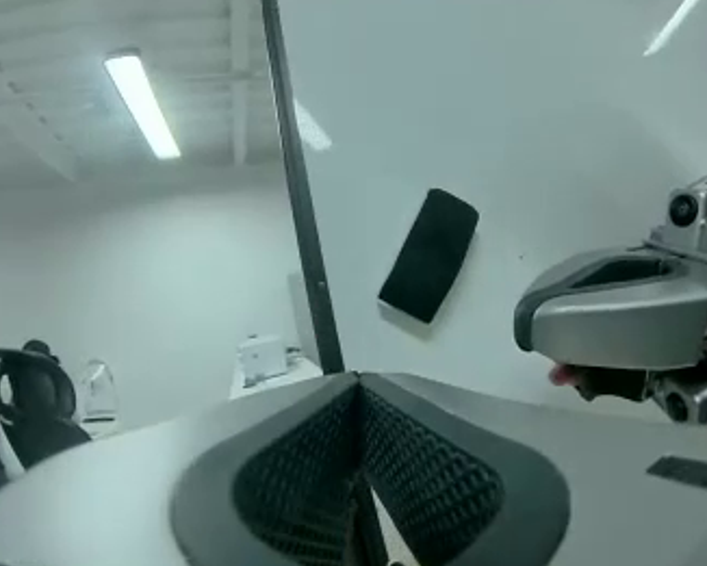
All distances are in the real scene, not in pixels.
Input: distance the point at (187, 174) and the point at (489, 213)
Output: about 3.42 meters
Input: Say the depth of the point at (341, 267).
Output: about 0.31 meters
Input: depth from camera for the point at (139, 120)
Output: about 1.73 meters
